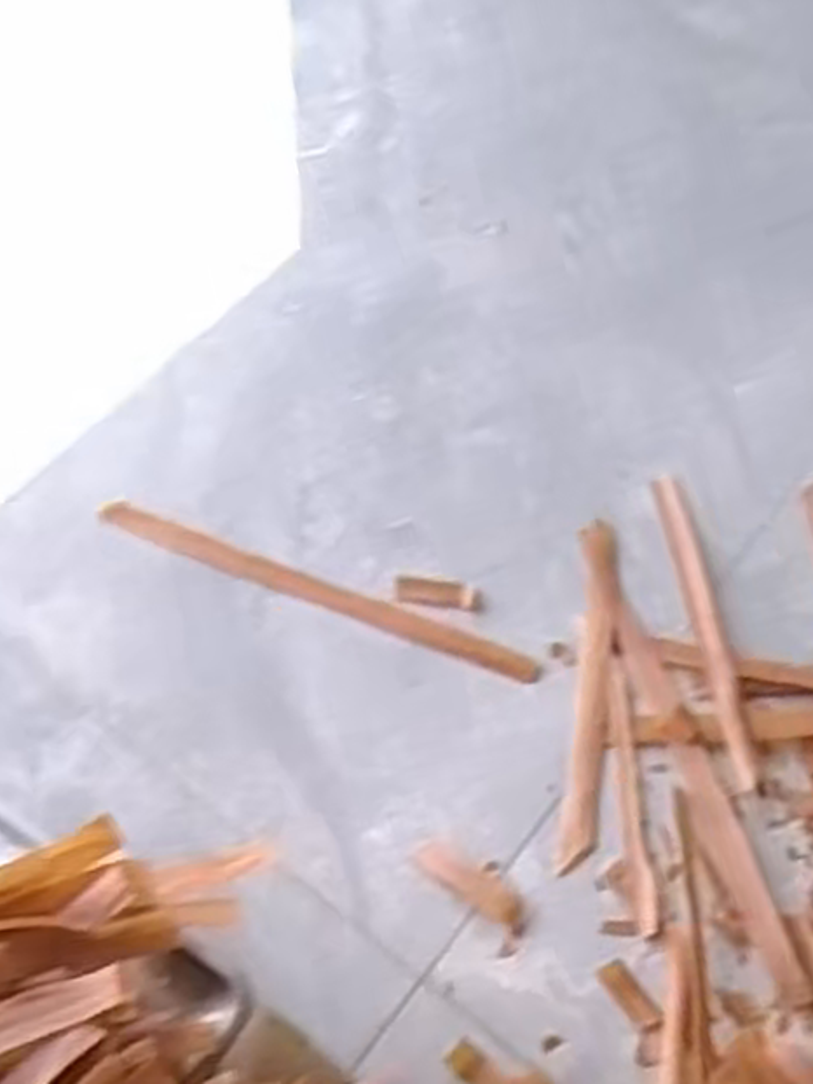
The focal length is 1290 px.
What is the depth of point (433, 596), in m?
0.80
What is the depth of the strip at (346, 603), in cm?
79.5
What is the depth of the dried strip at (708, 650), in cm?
78.3
